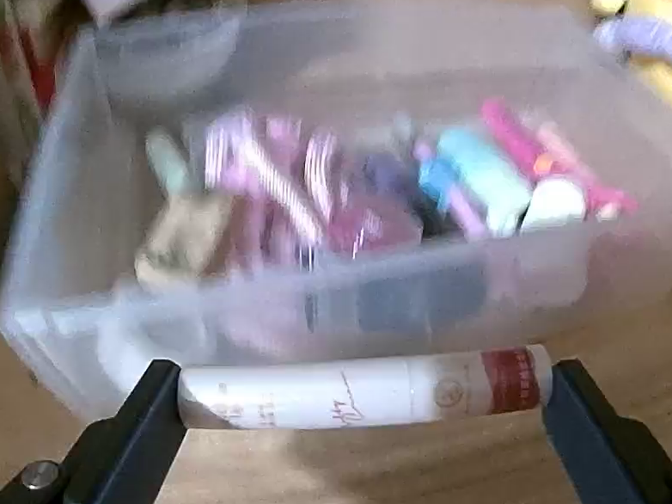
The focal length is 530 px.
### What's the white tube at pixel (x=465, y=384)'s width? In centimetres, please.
About 1.4 cm

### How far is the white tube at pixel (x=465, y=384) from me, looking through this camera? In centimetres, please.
About 10.7 cm

